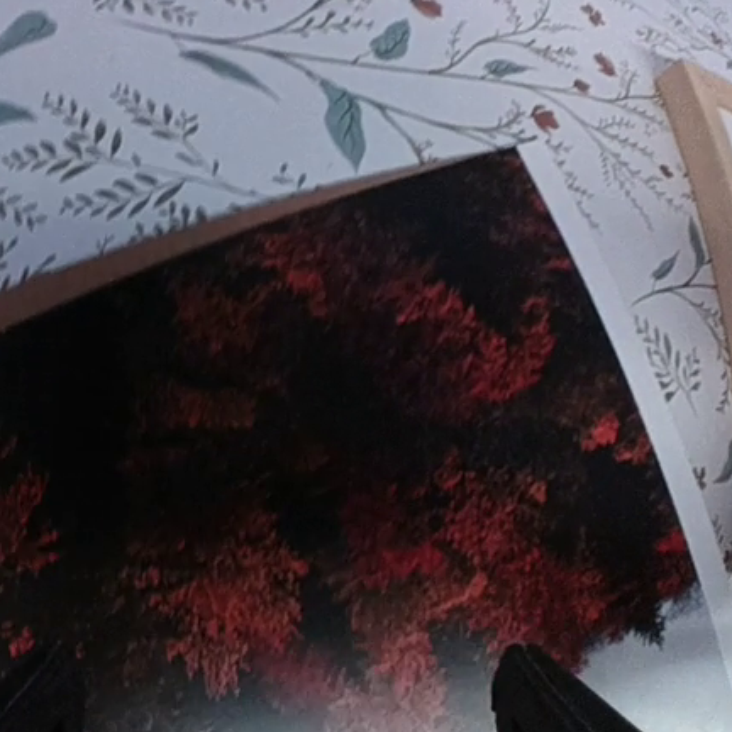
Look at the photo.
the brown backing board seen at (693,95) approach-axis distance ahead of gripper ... 0.207 metres
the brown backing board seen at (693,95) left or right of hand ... right
